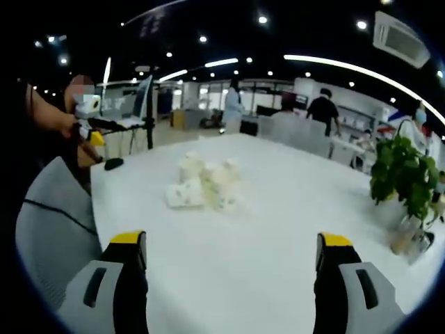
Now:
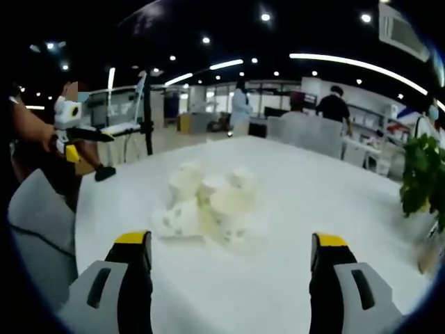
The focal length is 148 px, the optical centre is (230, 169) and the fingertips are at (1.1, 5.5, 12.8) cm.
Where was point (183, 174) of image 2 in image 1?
[189, 160]
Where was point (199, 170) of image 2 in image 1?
[200, 159]
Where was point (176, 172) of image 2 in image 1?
[183, 159]
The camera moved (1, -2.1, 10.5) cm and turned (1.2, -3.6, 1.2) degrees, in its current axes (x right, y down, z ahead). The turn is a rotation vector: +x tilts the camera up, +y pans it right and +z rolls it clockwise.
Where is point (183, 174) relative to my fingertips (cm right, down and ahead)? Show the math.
In image 1: (189, 160)
Lens distortion: small
Without the rotation = (189, 160) rotated by (-1.2, 3.6, -1.2) degrees = (199, 164)
Parallax in x = 199 - 183 = 16 px
Pixels from centre = 199 - 230 = -31 px
Depth = (focal length * move right - pixels from centre * move ahead) / parallax = (148 * 1 - (-31) * 10.5) / 16 = (148 - (-325.5)) / 16 = 473.5 / 16 = 29.6 cm
Right of the camera ≈ -9.8 cm
Down from the camera ≈ 1.1 cm
From the fingertips = (right, down, depth) - fingertips = (-9.8, 1.1, 29.6) - (1.1, 5.5, 12.8) = (-10.9, -4.4, 16.8) cm
Would the fingertips close on that exact spot? no
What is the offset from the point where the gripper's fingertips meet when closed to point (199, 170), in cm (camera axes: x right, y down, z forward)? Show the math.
In image 1: (200, 159)
Lens distortion: too large to triangulate
Estimated depth ≈ 33.4 cm
Right of the camera = (x - centre x) * depth / focal length = (199 - 230) * 33.4 / 148 = -7.0 cm
Down from the camera = (y - centre y) * depth / focal length = (170 - 169) * 33.4 / 148 = 0.2 cm
From the fingertips = (right, down, depth) - fingertips = (-7.0, 0.2, 33.4) - (1.1, 5.5, 12.8) = (-8.1, -5.3, 20.6) cm
Would the fingertips close on that exact spot? no
